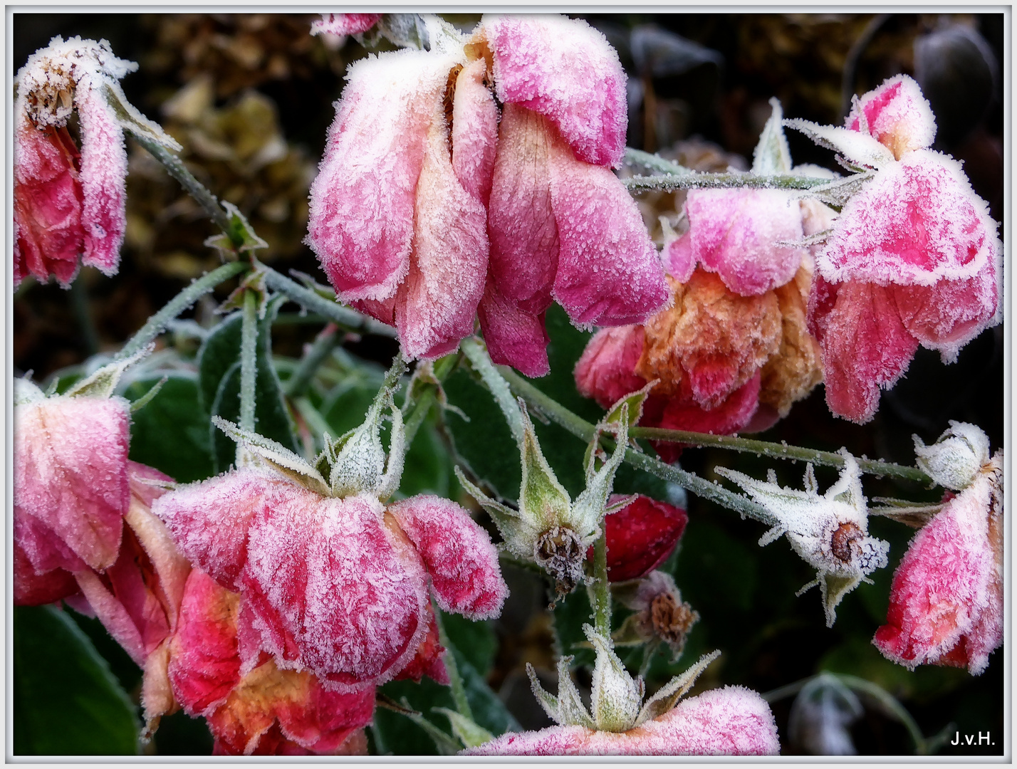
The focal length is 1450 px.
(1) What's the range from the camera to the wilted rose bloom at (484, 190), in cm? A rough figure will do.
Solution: 25 cm
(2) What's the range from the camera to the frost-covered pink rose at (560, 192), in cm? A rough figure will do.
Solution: 24 cm
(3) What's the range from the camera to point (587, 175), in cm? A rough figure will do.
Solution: 25 cm
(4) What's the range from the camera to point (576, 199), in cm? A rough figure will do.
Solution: 24 cm
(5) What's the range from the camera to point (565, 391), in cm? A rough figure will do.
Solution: 36 cm
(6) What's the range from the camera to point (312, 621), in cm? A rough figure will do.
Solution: 24 cm
